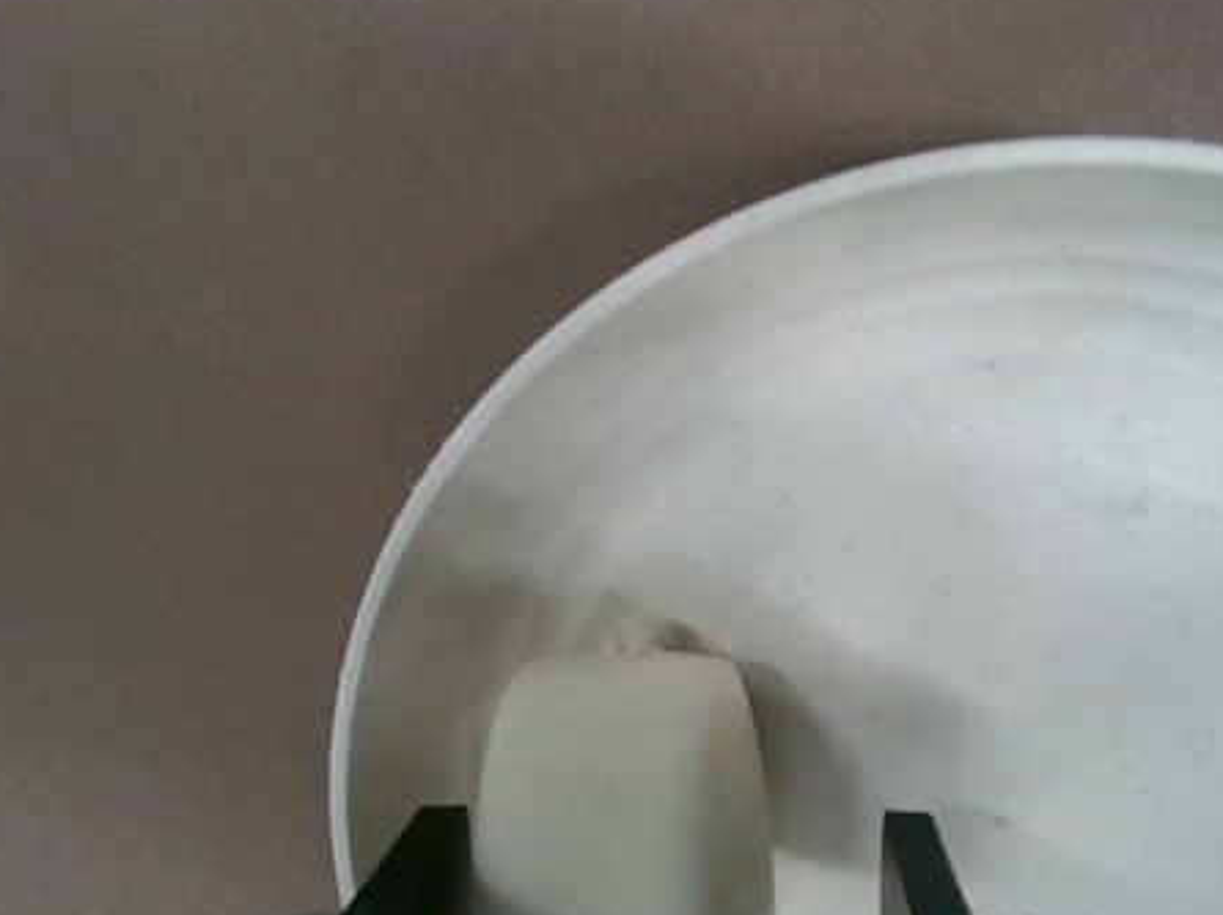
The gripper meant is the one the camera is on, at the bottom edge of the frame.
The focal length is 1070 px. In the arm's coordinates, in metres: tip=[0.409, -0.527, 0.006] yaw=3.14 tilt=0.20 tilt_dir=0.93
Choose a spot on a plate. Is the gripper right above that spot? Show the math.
Plate: pixel (1130, 501)
Spot straight below the gripper: (672, 900)
Offset right in the image: about 0.065 m
Offset up in the image: about 0.063 m
Image right, in the arm's axes = (cos(yaw), sin(yaw)) = (cos(3.14), sin(3.14)) = (-1.000, 0.002)
Image up, in the arm's axes = (-sin(yaw), cos(yaw)) = (-0.002, -1.000)
Move = offset right * image right + offset up * image up = 0.065 * (-1.000, 0.002) + 0.063 * (-0.002, -1.000) = (-0.065, -0.063) m
New position = tip + move = (0.409, -0.527) + (-0.065, -0.063) = (0.344, -0.590) m
Length of the move = sqrt((-0.065)^2 + (-0.063)^2) = 0.091 m
Lined up (within 0.02 m)? 0.091 >= 0.02, so no
